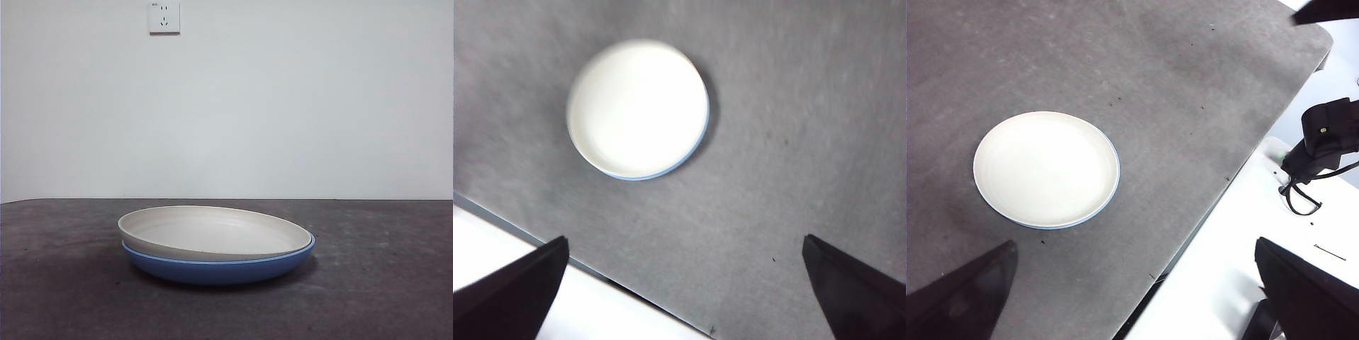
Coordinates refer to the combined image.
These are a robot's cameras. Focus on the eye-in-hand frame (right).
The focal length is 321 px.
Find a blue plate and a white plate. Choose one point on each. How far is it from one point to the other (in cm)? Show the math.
Blue plate: pixel (1106, 199), depth ≈ 48.3 cm
White plate: pixel (1047, 168), depth ≈ 50.2 cm
Gap in the image plane ≈ 10.6 cm
Depth gap = 50.2 - 48.3 = 1.9 cm
Straight-line distance = sqrt(gap in the image plane^2 + depth gap^2) = sqrt(10.6^2 + 1.9^2) = 10.8 cm
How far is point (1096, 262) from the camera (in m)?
0.444
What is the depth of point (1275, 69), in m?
0.742
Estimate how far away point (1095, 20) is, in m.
0.713
